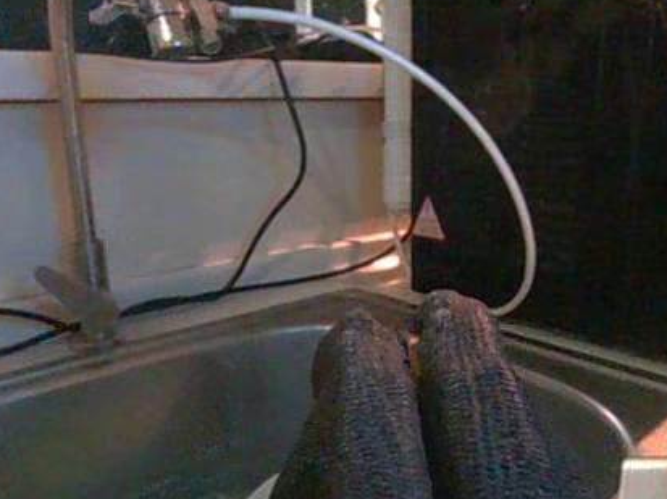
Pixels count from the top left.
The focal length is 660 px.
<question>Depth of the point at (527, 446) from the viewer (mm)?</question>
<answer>about 63mm</answer>
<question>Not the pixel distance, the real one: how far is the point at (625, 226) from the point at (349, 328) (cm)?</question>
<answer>about 45.4cm</answer>
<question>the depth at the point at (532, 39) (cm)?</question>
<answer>about 52.1cm</answer>
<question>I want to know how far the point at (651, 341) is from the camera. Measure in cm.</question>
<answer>about 48.9cm</answer>
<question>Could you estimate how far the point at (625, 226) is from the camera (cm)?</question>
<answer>about 48.7cm</answer>
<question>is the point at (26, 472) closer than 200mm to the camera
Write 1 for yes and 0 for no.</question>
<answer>0</answer>
